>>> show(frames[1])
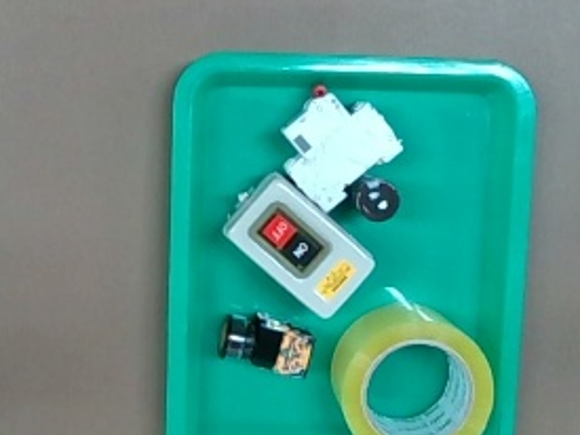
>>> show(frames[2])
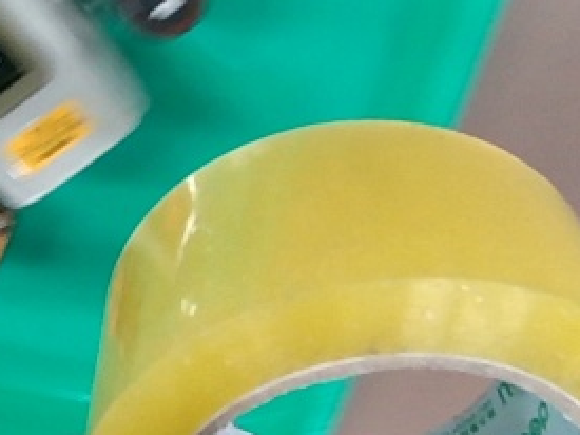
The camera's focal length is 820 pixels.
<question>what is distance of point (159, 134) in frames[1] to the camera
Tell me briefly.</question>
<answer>Close to 24.0 in.</answer>
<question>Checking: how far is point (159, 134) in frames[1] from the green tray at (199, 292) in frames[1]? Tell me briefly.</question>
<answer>They're about 4.8 in apart.</answer>
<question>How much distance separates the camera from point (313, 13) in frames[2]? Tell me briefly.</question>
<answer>It's 12.4 in away.</answer>
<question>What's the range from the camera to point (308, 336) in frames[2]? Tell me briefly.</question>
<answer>The camera is 4.5 in from point (308, 336) in frames[2].</answer>
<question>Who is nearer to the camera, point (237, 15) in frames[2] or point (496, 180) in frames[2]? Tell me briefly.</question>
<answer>Point (496, 180) in frames[2] is the nearer one.</answer>
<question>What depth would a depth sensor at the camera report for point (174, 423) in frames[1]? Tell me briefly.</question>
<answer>24.4 in, roughly.</answer>
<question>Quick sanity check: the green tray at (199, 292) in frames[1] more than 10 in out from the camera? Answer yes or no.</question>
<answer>Yes.</answer>
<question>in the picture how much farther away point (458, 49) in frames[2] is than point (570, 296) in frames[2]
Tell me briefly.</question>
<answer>That's about 7.6 in.</answer>
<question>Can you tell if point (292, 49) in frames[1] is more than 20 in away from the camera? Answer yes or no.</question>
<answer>Yes.</answer>
